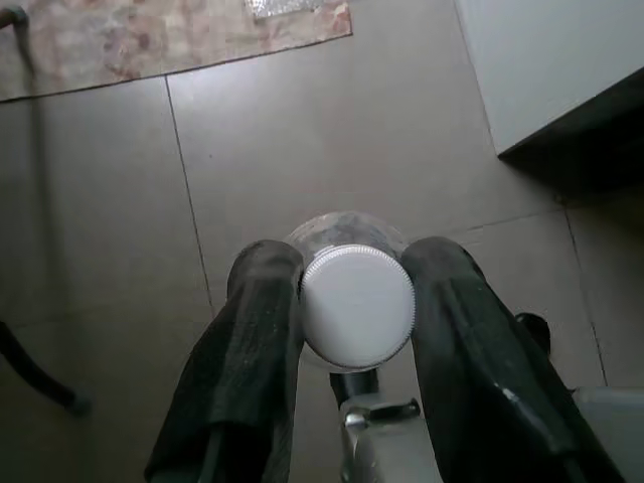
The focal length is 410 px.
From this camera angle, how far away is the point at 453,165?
0.67 m

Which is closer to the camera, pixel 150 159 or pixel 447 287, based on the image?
pixel 447 287

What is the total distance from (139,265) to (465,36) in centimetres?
64.8

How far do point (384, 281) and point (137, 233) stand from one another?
65.5 cm

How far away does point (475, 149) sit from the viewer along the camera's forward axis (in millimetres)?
669

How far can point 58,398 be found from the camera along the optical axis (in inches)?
23.70

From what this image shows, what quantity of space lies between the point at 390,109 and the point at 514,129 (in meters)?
0.19

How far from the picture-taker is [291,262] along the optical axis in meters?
0.09

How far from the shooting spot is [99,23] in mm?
672

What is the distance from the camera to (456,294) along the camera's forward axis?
7.4 cm

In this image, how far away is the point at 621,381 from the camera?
2.161ft

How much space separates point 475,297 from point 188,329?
2.137 ft

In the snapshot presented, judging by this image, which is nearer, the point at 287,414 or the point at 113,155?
the point at 287,414

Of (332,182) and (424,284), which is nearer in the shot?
(424,284)

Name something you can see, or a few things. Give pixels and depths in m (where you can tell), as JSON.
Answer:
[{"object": "tiled floor", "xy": [303, 141], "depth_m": 0.668}, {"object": "clear white-capped plastic bottle", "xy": [357, 303]}]

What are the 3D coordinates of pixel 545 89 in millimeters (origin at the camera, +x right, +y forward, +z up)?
(271, 502, 188)

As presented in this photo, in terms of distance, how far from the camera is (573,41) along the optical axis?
43.7cm

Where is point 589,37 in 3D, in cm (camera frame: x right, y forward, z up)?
(26.7, 41.3, 20.8)
